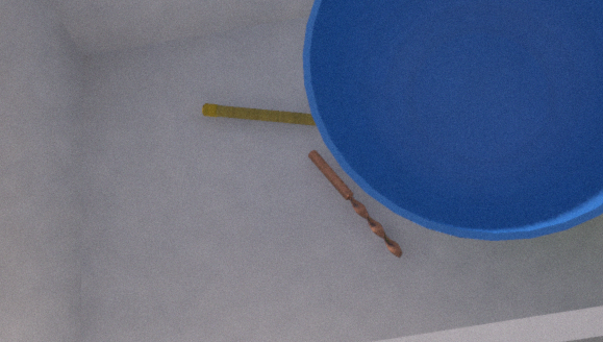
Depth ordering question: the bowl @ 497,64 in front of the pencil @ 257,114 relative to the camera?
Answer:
yes
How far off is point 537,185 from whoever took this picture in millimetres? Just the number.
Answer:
367
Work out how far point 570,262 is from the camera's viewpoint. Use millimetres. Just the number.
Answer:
427
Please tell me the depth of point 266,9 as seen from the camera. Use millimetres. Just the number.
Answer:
505
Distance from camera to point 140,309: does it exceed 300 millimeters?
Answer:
yes
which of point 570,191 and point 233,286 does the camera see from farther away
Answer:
point 233,286
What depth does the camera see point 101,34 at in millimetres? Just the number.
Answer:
507
